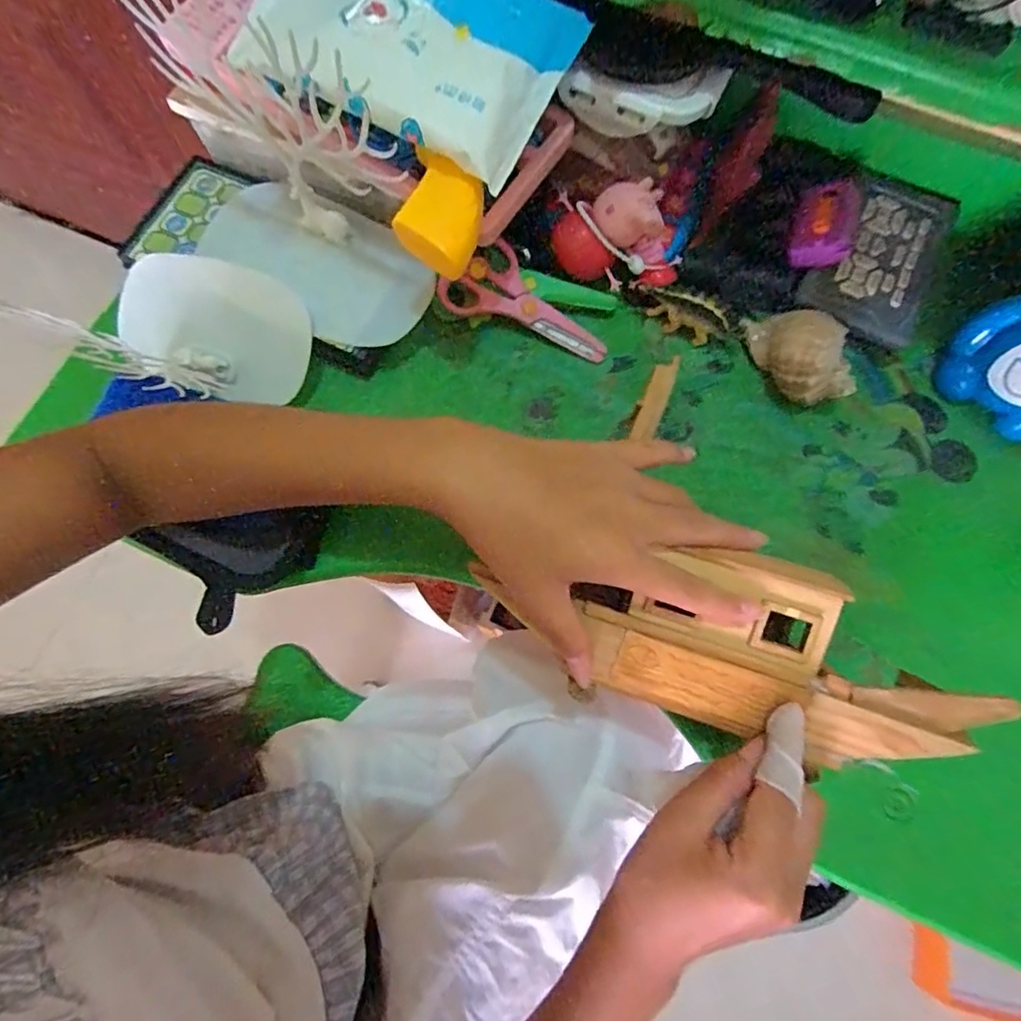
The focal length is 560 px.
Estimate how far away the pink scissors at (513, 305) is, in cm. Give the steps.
Edge pixels: (494, 244), (604, 360)
Actual size across the line of sight ≈ 11.2 cm
Apparent size = √((604 − 494)² + (360 − 244)²) = 160 px
Depth = focal length × actual size ÷ apparent size = 560 × 11.2 ÷ 160 = 39.2 cm
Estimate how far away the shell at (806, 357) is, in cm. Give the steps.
Edge pixels: (743, 337), (846, 337)
Actual size across the line of sight ≈ 6.9 cm
Apparent size = 846 − 743 = 103 px
Depth = focal length × actual size ÷ apparent size = 560 × 6.9 ÷ 103 = 37.5 cm
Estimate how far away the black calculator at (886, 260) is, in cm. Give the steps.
Edge pixels: (912, 185), (856, 337)
Actual size across the line of sight ≈ 11.7 cm
Apparent size = √((912 − 856)² + (337 − 185)²) = 162 px
Depth = focal length × actual size ÷ apparent size = 560 × 11.7 ÷ 162 = 40.4 cm
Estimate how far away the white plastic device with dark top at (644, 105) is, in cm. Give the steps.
Edge pixels: (557, 93), (720, 98)
Actual size across the line of sight ≈ 9.6 cm
Apparent size = √((720 − 557)² + (98 − 93)²) = 163 px
Depth = focal length × actual size ÷ apparent size = 560 × 9.6 ÷ 163 = 33.0 cm
